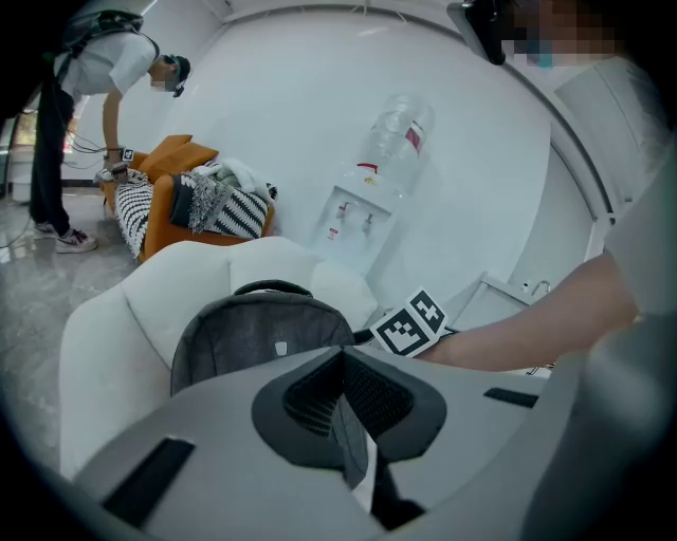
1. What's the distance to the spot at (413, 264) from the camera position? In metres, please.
0.877 metres
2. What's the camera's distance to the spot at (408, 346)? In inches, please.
7.1 inches
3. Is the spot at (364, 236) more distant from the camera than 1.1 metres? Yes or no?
no
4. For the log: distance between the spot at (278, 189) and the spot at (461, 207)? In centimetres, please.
110.1 centimetres
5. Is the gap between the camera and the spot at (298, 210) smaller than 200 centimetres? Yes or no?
yes
